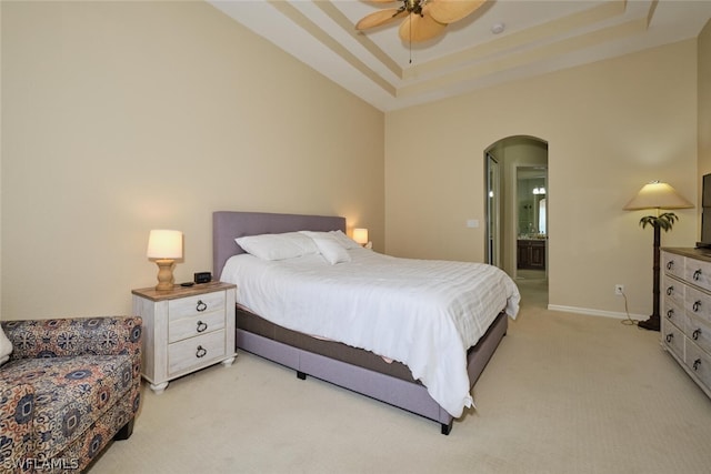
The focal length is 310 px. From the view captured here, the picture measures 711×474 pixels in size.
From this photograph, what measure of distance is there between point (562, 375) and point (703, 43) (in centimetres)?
357

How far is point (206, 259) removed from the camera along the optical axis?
9.28ft

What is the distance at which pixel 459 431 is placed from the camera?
5.48ft

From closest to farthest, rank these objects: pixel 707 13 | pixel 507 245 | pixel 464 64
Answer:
1. pixel 707 13
2. pixel 464 64
3. pixel 507 245

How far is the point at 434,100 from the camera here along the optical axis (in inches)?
190

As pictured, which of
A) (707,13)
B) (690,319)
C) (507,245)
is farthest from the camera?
(507,245)

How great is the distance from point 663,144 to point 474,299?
3239mm

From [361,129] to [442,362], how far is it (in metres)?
3.96

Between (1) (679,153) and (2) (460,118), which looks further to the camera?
(2) (460,118)

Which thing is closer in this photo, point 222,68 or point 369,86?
point 222,68

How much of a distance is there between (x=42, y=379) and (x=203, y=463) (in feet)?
2.50

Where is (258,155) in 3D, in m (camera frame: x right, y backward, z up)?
(-1.00, -3.24, 0.84)

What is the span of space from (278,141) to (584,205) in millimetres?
3704

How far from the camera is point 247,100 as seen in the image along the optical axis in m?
3.13

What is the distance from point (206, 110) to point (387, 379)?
104 inches

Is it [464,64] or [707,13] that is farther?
[464,64]

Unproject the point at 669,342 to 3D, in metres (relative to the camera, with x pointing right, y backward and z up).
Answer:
(2.49, -2.50, -0.84)

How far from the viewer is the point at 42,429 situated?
111 cm

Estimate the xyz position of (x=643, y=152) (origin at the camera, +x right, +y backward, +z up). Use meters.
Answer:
(3.20, -3.50, 0.94)

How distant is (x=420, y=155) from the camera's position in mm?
5043

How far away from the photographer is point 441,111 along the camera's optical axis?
4816 millimetres

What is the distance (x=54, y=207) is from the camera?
197cm

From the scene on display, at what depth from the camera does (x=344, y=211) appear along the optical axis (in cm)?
447
